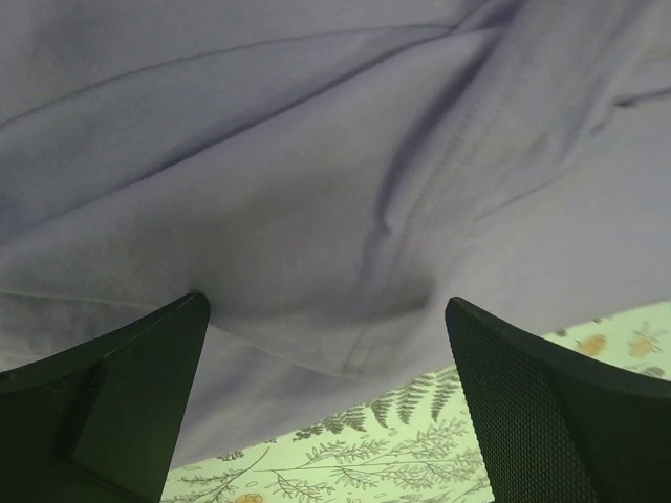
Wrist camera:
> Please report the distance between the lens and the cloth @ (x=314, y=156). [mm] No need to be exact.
129
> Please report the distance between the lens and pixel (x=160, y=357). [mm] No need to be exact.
111
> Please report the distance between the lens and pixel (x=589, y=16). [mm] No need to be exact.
121
